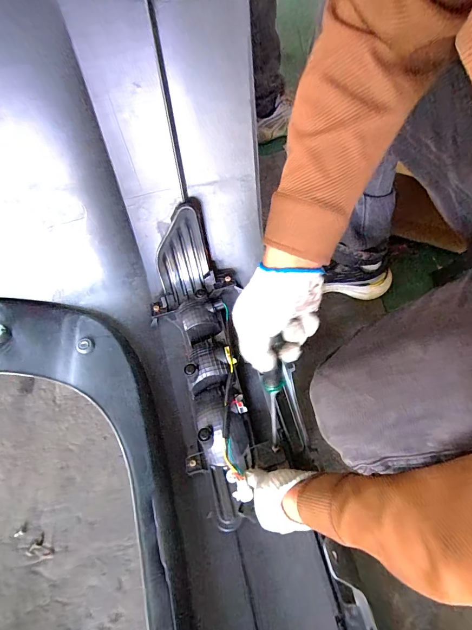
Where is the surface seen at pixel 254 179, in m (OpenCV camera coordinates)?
(0.032, -0.237, 0.575)

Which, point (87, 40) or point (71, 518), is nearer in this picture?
point (87, 40)

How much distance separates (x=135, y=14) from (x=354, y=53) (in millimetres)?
363

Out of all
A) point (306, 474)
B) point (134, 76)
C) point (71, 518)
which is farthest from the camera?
point (71, 518)

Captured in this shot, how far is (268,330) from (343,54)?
0.26m

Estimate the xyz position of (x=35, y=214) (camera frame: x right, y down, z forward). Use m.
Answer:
(-0.342, -0.170, 0.558)

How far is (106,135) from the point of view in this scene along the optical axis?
547 mm

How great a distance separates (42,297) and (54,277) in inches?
1.91

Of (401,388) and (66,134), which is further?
(66,134)

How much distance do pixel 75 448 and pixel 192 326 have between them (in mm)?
327

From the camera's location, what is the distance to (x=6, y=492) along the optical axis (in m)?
0.60

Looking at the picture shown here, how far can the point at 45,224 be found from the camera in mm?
568

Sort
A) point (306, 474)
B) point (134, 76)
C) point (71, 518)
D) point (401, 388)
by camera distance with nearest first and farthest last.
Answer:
point (401, 388)
point (306, 474)
point (134, 76)
point (71, 518)

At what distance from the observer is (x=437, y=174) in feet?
1.45

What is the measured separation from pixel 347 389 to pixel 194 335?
0.34 meters

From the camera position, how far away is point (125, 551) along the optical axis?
53.8 centimetres

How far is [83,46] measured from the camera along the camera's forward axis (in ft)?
1.56

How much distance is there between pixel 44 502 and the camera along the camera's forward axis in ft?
1.93

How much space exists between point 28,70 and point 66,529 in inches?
28.90

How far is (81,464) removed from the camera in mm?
611

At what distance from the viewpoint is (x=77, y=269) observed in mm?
615

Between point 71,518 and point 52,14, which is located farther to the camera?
point 71,518

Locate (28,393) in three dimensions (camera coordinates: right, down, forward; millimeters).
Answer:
(-442, 167, 699)
